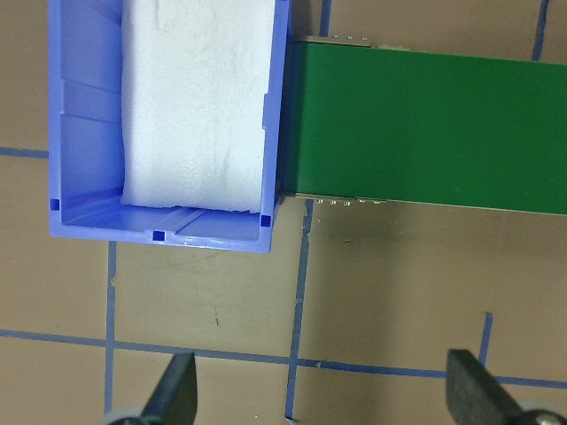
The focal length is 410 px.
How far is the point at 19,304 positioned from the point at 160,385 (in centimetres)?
51.9

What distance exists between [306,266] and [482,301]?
0.225 meters

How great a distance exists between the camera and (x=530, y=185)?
1.372 ft

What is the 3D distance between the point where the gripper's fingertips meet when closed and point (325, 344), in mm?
387

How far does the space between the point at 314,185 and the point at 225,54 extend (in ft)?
0.567

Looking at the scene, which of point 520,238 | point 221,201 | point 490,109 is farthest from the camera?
point 520,238

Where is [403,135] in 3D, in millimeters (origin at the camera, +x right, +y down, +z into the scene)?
(119, -80, 414)

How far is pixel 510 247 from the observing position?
503mm

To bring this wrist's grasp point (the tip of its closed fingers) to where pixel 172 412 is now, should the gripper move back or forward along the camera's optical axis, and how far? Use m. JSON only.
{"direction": "back", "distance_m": 0.043}

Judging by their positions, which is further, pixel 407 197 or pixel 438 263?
pixel 438 263

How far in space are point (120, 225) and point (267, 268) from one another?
0.192 m

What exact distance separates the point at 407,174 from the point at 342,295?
18.1 cm

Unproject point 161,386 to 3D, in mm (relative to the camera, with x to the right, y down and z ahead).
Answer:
(-37, 51, 122)

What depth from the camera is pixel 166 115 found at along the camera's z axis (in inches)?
17.86

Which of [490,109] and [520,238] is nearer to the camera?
[490,109]

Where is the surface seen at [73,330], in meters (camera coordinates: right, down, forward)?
(-0.277, 0.153, 0.536)

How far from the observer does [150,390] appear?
21.50 inches

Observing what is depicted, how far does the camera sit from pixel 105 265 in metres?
0.521

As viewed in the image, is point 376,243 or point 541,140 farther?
point 376,243

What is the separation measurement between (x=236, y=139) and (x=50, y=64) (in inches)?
7.33

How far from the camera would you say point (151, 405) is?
11.2cm

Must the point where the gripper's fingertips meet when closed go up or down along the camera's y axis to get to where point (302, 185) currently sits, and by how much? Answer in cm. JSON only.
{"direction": "up", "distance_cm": 8.7}

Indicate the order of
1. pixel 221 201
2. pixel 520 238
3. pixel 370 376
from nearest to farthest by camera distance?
pixel 221 201, pixel 520 238, pixel 370 376

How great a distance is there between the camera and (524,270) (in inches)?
19.96

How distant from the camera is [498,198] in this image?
421 millimetres

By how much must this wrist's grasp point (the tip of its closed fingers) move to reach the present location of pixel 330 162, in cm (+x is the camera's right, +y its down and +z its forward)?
(3.3, -11.0, 25.9)

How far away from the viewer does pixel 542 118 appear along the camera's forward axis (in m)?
0.409
